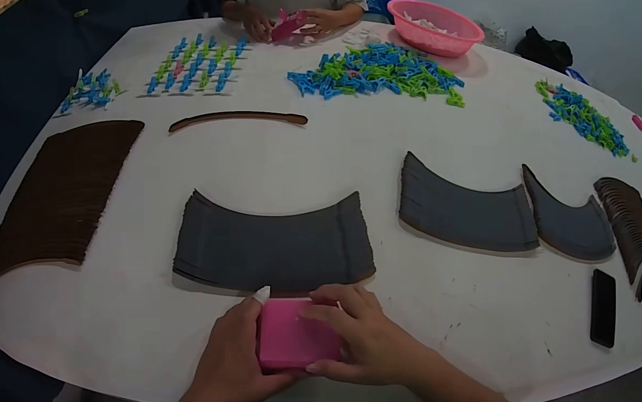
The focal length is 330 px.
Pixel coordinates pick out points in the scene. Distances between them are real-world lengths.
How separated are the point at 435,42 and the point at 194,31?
79.1 centimetres

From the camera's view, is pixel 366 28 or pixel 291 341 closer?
pixel 291 341

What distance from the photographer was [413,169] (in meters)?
0.622

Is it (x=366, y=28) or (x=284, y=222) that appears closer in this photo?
(x=284, y=222)

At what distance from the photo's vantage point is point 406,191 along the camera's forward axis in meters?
0.589

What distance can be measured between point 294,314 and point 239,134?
0.402m

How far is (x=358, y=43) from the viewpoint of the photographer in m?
0.944

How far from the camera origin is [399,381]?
0.344 metres

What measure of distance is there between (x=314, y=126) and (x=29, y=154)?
709mm

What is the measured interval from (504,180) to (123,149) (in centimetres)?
80.9

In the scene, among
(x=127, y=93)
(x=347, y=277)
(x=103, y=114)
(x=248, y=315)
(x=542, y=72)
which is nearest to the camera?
(x=248, y=315)

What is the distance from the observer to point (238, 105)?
70.9 centimetres

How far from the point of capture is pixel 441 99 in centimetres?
80.6

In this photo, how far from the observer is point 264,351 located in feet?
1.182

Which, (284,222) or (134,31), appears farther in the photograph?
(134,31)

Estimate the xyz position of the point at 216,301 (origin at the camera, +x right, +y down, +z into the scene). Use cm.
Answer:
(-14.7, 14.3, 43.7)

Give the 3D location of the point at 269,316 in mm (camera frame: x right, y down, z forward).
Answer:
(-61, 141, 386)

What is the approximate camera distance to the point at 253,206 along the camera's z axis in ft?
1.750

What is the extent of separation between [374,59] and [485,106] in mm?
334

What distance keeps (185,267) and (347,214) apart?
0.271 meters

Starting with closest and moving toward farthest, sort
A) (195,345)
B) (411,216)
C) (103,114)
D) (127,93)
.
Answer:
(195,345) < (411,216) < (103,114) < (127,93)

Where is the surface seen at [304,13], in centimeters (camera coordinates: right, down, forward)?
(-3.2, -56.2, 87.3)

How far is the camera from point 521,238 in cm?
55.0
